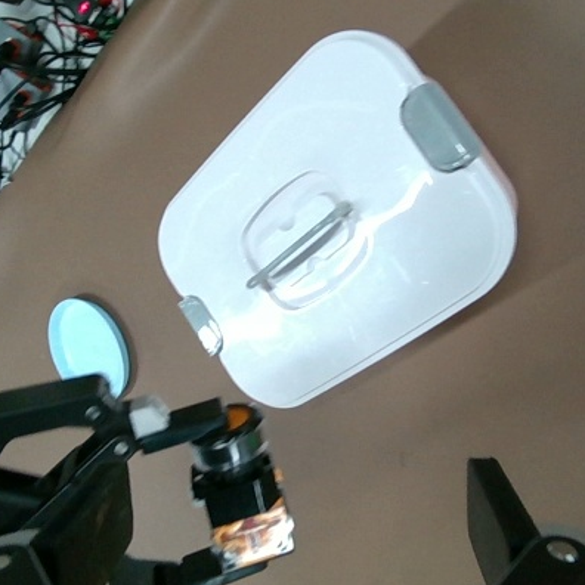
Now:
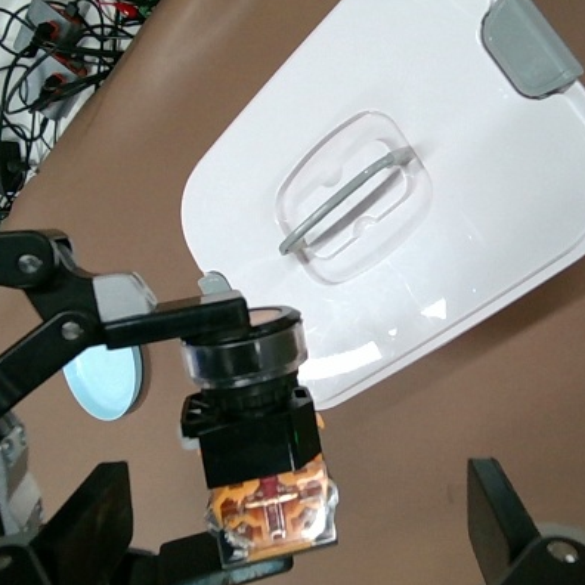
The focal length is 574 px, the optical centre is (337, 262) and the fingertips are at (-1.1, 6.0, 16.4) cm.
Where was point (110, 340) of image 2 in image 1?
[145, 447]
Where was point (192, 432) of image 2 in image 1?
[200, 495]
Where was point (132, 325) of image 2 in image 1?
[157, 438]
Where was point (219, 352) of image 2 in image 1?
[214, 450]
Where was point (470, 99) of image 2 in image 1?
[394, 168]
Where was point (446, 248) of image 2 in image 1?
[381, 285]
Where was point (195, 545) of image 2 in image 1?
[205, 557]
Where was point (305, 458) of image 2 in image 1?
[270, 503]
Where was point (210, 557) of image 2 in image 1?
[215, 565]
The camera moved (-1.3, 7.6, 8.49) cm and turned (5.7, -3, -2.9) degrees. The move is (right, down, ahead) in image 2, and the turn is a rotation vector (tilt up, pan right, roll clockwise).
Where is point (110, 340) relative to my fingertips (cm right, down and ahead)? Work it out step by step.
Same point in image 1: (145, 447)
Lens distortion: small
Without the rotation = (145, 447) rotated by (-5.7, 3, 2.9) degrees = (161, 499)
Disparity in y = 499 - 340 = 159 px
Pixels from centre = 499 - 262 = 237 px
Depth = (focal length · move down - pixels from centre · move ahead) / disparity = (574 · 7.6 - 237 · 8.49) / 159 = (4362.4 - 2012.13) / 159 = 2350.27 / 159 = 14.8 cm
Right of the camera = (x - centre x) · depth / focal length = (110 - 337) · 14.8 / 574 = -5.9 cm
Down from the camera = (y - centre y) · depth / focal length = (340 - 262) · 14.8 / 574 = 2.0 cm
Offset = (right, down, depth) - fingertips = (-5.9, 2.0, 14.8) - (-1.1, 6.0, 16.4) = (-4.8, -4.0, -1.6) cm
Between the fingers? no
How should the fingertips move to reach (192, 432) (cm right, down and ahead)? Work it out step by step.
Same point in image 1: (200, 495)
Lens distortion: small
Without the rotation = (200, 495) rotated by (-5.7, 3, 2.9) degrees = (212, 554)
Disparity in y = 554 - 432 = 122 px
Pixels from centre = 554 - 262 = 292 px
Depth = (focal length · move down - pixels from centre · move ahead) / disparity = (574 · 7.6 - 292 · 8.49) / 122 = (4362.4 - 2479.08) / 122 = 1883.32 / 122 = 15.4 cm
Right of the camera = (x - centre x) · depth / focal length = (192 - 337) · 15.4 / 574 = -3.9 cm
Down from the camera = (y - centre y) · depth / focal length = (432 - 262) · 15.4 / 574 = 4.6 cm
Offset = (right, down, depth) - fingertips = (-3.9, 4.6, 15.4) - (-1.1, 6.0, 16.4) = (-2.8, -1.4, -1.0) cm
Between the fingers? maybe
